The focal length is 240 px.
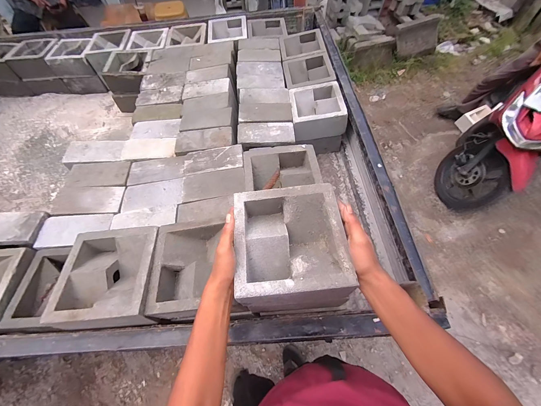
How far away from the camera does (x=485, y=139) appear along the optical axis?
1397mm

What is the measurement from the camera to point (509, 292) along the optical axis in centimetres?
136.8

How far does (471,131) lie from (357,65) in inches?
44.96

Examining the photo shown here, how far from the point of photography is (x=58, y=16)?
1.872 meters

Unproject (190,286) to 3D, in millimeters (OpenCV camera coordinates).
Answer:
(-167, 173, 497)

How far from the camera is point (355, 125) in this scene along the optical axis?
81.2cm

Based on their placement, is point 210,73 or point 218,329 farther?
point 210,73

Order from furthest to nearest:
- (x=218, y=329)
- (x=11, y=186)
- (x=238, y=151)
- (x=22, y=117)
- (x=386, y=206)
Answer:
1. (x=22, y=117)
2. (x=11, y=186)
3. (x=238, y=151)
4. (x=386, y=206)
5. (x=218, y=329)

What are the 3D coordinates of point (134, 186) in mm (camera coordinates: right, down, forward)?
(-447, -55, 782)

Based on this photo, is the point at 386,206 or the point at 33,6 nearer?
the point at 386,206

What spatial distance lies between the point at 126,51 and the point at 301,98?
88.1cm

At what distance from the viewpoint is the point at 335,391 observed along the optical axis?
365 millimetres

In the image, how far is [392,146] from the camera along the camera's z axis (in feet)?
6.330

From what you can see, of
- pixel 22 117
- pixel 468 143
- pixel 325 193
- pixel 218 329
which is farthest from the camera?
pixel 468 143

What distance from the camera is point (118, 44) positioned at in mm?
1187

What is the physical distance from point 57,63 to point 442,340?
1.777 m

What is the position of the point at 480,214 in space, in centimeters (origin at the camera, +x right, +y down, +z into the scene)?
(147.9, 7.9, 171.7)

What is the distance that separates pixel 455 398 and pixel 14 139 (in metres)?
1.785

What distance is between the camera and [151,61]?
1120mm

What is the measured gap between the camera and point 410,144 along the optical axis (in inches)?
76.72

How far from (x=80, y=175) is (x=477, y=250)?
6.863ft

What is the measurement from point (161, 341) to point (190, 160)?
519 mm

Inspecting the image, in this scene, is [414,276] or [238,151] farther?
[238,151]
